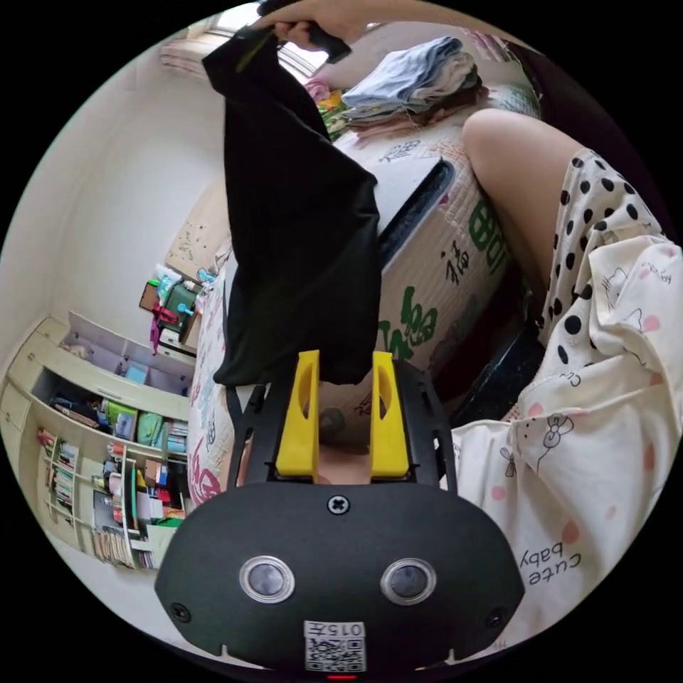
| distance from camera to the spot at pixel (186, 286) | 2.19m |
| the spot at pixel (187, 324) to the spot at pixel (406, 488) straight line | 3.10m |
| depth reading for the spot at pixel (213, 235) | 2.14m |
